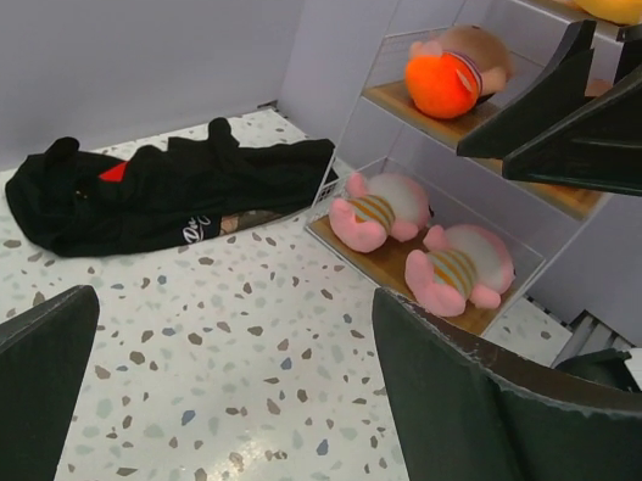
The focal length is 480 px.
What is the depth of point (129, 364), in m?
0.52
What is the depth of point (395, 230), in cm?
72.3
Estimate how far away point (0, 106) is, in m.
0.67
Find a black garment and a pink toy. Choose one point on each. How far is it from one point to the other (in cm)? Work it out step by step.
Black garment: pixel (174, 194), depth ≈ 69.3 cm
Pink toy: pixel (467, 263), depth ≈ 64.6 cm
Offset across the image ≈ 41.9 cm
Depth offset = 69.3 - 64.6 = 4.7 cm
Straight-line distance = √(offset across the image² + depth offset²) = √(41.9² + 4.7²) = 42.2 cm
